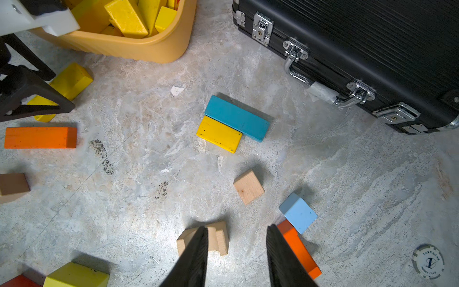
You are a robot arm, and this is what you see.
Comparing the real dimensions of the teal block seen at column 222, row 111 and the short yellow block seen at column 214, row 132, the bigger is the teal block.
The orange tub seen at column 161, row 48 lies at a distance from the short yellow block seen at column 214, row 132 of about 120 mm.
